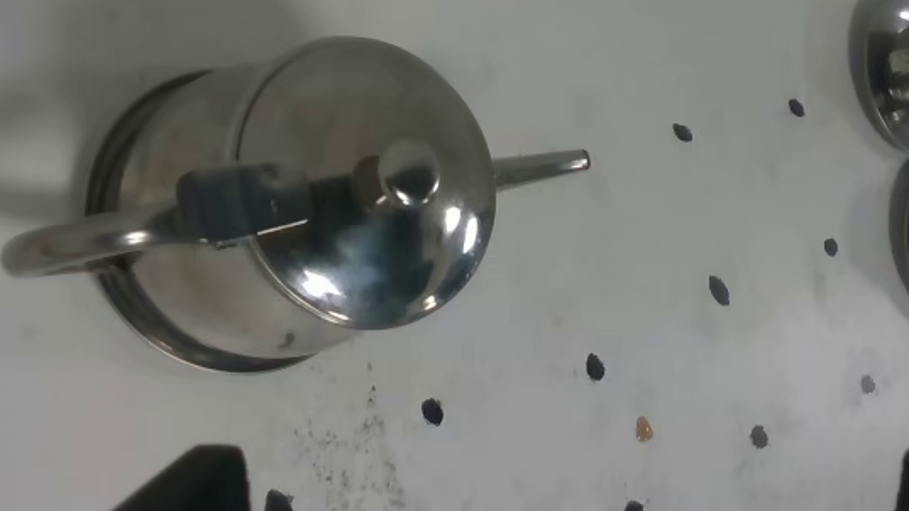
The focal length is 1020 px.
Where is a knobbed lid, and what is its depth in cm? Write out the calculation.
Pixel: (385, 141)
Edge pixels: (342, 38), (393, 326)
Size in pixels = sqrt((393 - 342)^2 + (326 - 38)^2) = 292 px
True size ≈ 7.2 cm
Distance = focal length * true size / size in pixels = 1020 * 7.2 / 292 = 25.2 cm
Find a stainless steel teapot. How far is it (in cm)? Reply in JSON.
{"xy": [336, 173], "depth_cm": 23.9}
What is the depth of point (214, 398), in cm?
30.8
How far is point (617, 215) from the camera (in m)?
0.432
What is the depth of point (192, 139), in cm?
25.7
